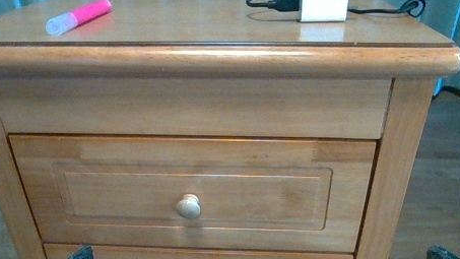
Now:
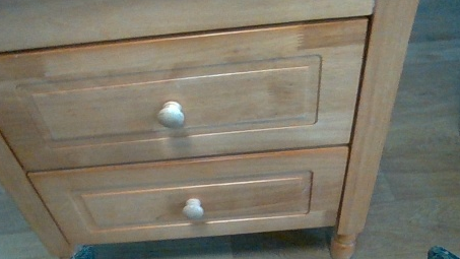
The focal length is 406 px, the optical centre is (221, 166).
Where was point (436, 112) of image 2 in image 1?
[443, 228]
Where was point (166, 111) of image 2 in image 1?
[184, 202]
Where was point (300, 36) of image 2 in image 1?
[314, 150]
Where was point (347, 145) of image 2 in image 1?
[352, 254]
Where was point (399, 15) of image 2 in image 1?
[405, 142]
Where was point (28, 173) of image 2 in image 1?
[44, 243]
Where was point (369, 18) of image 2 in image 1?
[377, 142]
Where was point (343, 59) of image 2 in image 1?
[352, 174]
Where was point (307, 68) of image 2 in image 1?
[318, 178]
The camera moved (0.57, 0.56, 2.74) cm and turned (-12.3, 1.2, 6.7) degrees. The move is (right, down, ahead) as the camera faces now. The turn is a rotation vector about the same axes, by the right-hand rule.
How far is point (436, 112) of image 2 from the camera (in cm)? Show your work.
Match in image 1: (443, 228)
Lens distortion: small
Corrected for the turn = (443, 228) rotated by (12.3, -1.2, -6.7) degrees = (432, 115)
Disparity in x = 432 - 436 = -4 px, too small to triangulate
Estimated depth: about 85.4 cm
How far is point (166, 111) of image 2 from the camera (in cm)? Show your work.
Match in image 1: (184, 202)
Lens distortion: small
Corrected for the turn = (184, 202) rotated by (12.3, -1.2, -6.7) degrees = (175, 119)
Disparity in x = 175 - 166 = 9 px, too small to triangulate
Estimated depth: about 38.8 cm
